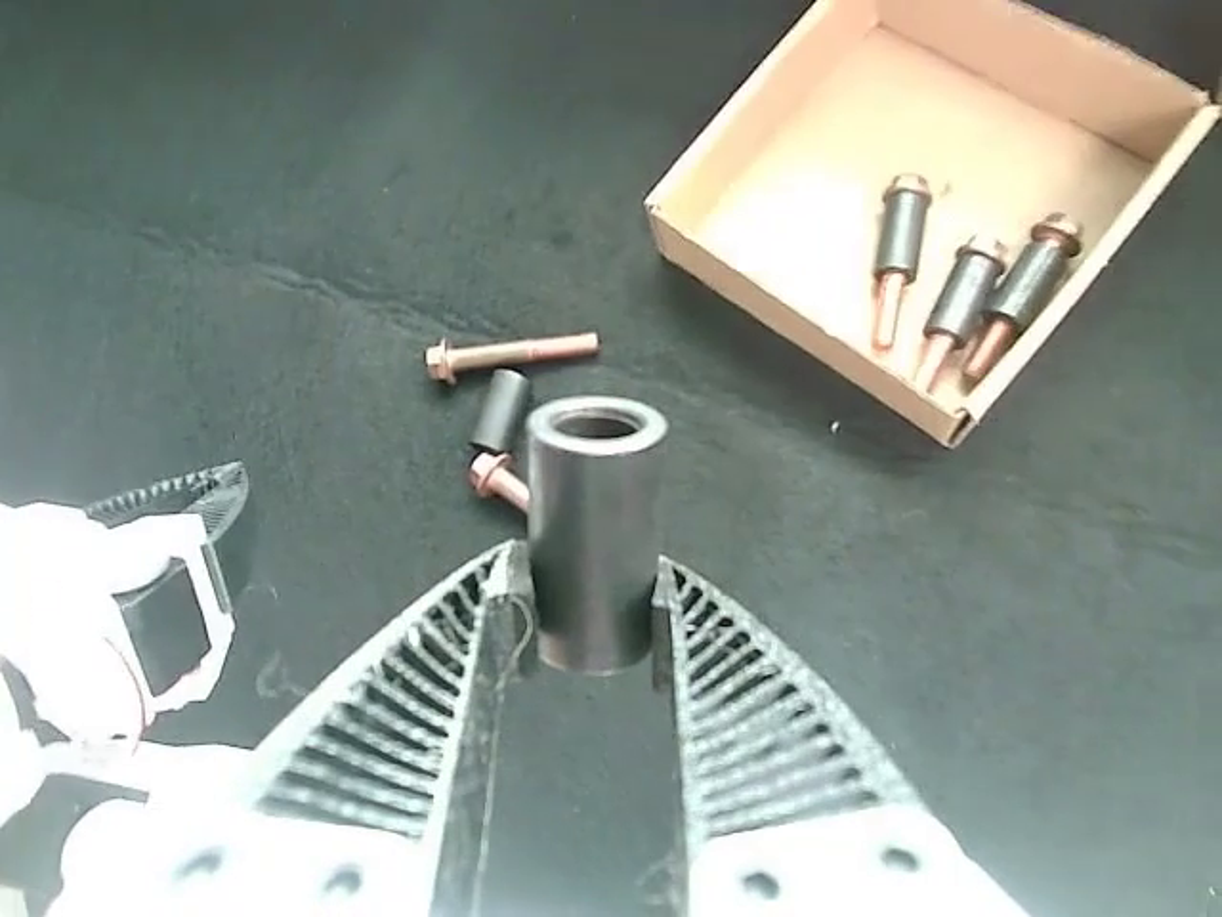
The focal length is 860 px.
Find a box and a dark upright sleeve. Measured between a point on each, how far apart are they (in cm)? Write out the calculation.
Box: pixel (783, 308), depth: about 34.2 cm
Dark upright sleeve: pixel (594, 520), depth: about 11.9 cm
Gap in the image plane: about 9.7 cm
Depth gap = 34.2 - 11.9 = 22.3 cm
Distance = sqrt(gap in the image plane^2 + depth gap^2) = sqrt(9.7^2 + 22.3^2) = 24.3 cm
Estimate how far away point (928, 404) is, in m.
0.317
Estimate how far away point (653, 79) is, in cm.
42.1
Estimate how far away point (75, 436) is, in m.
0.422
